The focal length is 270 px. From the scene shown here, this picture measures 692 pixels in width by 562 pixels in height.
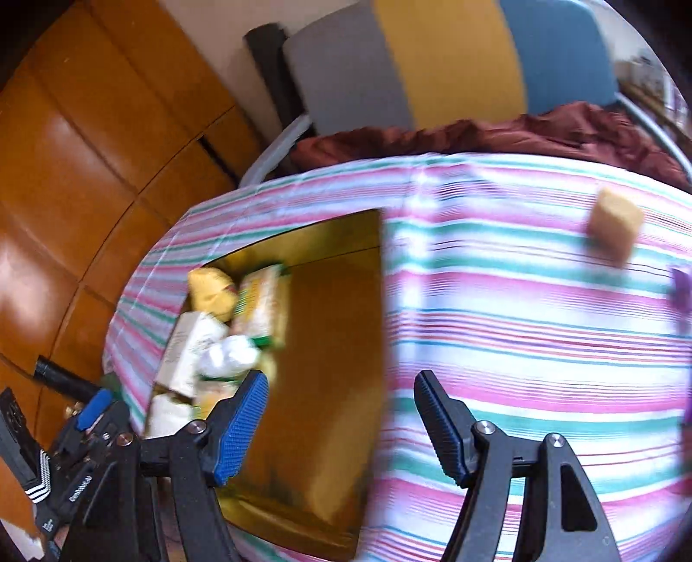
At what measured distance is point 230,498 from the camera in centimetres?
19.1

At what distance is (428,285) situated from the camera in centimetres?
23.6

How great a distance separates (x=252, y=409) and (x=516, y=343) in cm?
18.7

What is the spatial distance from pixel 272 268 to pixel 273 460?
8.55 inches

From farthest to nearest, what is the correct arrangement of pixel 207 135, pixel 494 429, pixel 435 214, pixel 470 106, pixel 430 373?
1. pixel 207 135
2. pixel 470 106
3. pixel 435 214
4. pixel 430 373
5. pixel 494 429

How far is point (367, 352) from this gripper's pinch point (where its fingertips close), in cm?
9.9

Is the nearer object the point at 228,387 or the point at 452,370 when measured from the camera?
the point at 452,370

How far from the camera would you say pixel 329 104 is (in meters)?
0.753

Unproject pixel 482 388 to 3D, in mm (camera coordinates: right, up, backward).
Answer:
(103, -63, -166)

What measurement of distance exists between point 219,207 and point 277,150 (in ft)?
0.948

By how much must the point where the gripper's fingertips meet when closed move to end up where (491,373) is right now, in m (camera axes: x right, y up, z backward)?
(0.110, -0.017, -0.039)

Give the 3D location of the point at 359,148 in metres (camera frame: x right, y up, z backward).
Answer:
(0.038, 0.308, -0.472)

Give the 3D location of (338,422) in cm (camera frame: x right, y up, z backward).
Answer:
(-0.1, -9.9, -20.2)

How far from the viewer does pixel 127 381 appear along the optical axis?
393 mm

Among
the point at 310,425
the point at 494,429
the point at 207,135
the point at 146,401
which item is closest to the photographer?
the point at 494,429

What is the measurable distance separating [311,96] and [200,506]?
106.1 cm

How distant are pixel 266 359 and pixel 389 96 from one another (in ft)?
2.792

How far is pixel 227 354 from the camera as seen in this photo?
24.9cm

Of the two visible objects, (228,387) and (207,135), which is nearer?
(228,387)

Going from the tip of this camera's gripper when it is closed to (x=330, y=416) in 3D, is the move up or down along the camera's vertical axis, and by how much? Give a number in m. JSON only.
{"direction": "down", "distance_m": 0.060}

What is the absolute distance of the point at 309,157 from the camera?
1.595 feet

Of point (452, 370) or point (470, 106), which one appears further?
point (470, 106)

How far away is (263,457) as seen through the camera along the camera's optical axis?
210 mm

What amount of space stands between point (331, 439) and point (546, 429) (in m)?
0.168

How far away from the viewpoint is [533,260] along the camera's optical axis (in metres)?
0.197

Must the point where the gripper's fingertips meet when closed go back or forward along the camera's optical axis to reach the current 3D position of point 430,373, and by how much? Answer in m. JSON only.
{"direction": "back", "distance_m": 0.024}

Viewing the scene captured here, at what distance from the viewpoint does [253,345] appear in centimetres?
27.0
